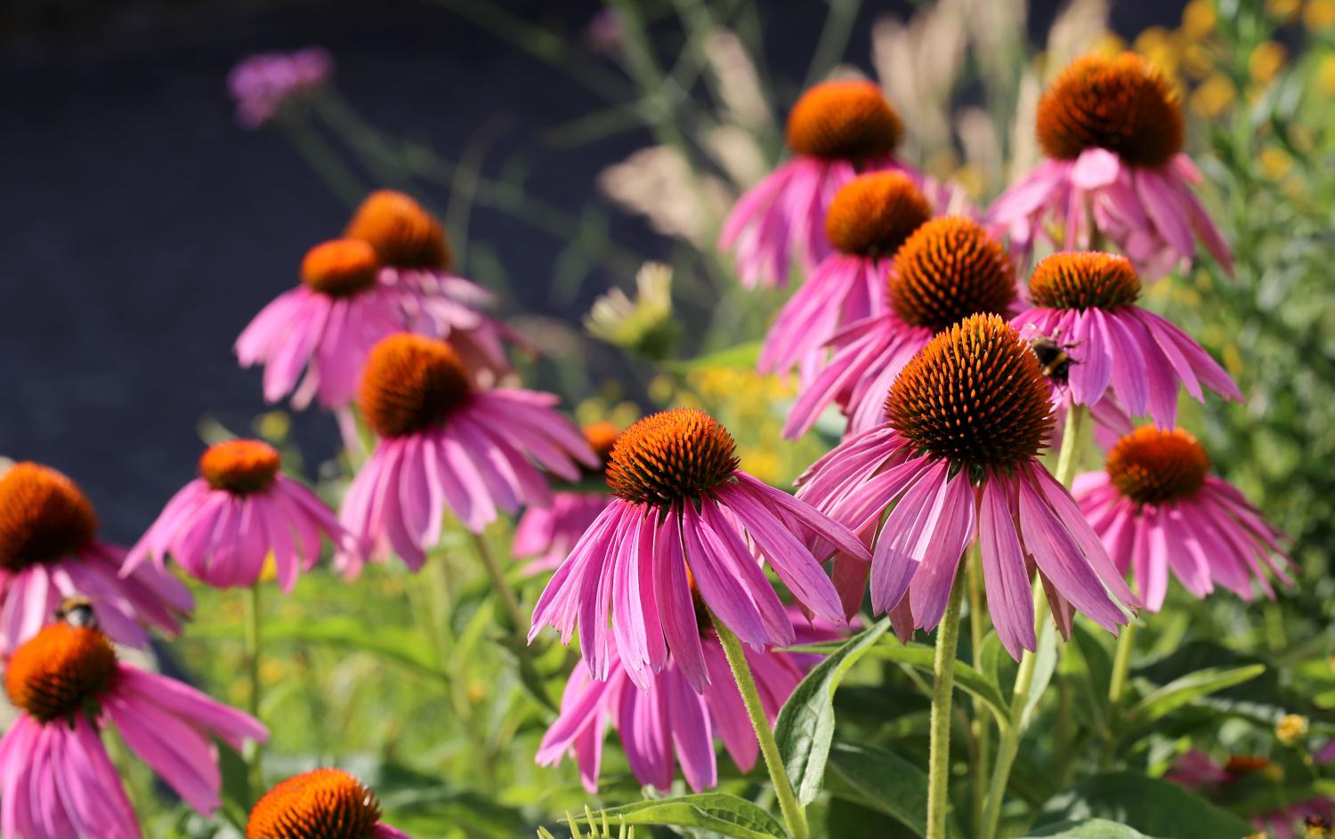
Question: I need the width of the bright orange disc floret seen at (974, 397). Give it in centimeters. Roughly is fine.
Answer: 3 centimeters.

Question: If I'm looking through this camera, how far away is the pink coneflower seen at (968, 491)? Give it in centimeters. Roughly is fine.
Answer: 40 centimeters.

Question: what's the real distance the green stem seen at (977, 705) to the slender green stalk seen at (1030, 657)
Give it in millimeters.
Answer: 35 millimeters.

